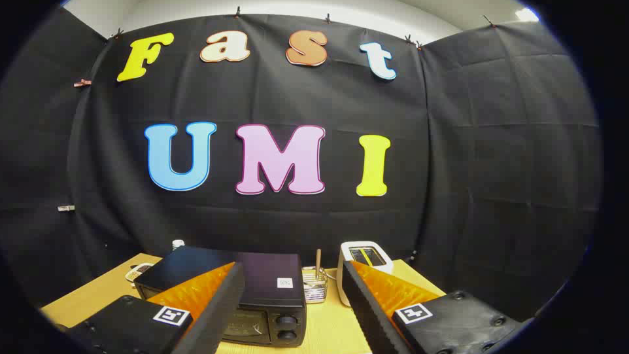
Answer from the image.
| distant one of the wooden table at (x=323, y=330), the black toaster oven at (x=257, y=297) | the wooden table |
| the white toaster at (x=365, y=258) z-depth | 530 millimetres |
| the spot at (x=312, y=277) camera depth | 587 millimetres |
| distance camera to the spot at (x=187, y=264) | 378 millimetres |
